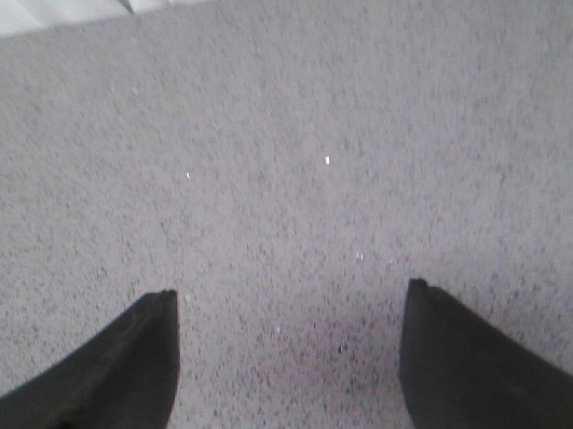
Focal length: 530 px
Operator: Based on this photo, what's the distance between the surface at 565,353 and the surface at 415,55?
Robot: About 275mm.
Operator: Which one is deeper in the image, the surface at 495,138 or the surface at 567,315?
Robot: The surface at 495,138.
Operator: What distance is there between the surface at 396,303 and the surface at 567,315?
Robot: About 111mm.
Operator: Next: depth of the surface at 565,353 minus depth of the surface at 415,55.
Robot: About -131mm.
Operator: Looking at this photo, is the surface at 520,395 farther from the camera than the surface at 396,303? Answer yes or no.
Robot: No.
